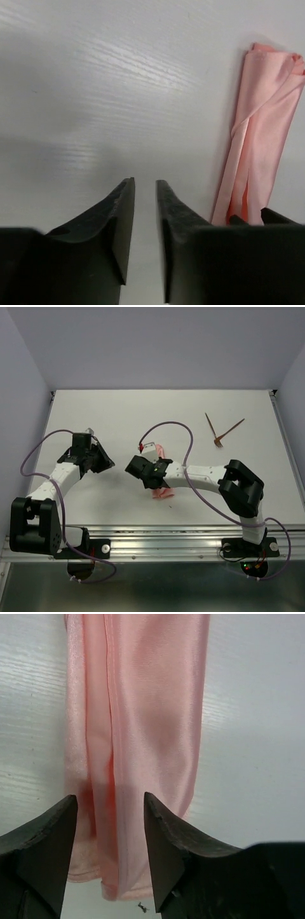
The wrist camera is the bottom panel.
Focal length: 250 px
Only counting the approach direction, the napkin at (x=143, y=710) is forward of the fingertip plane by 5 centimetres.
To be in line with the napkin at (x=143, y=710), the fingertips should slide 2 centimetres right.
